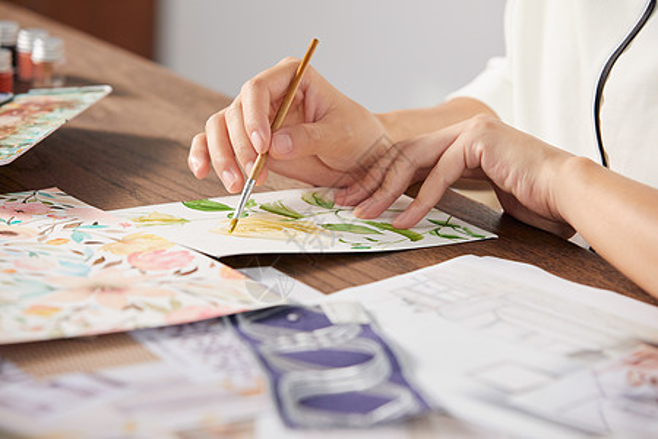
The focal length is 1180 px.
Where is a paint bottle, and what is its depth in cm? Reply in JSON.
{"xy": [27, 51], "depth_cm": 118.0}
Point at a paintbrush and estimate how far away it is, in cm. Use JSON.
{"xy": [274, 128], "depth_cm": 84.5}
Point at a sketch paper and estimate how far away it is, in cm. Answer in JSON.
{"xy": [294, 226], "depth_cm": 80.9}
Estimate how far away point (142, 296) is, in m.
0.69
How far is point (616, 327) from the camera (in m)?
0.70
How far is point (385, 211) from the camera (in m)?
0.86
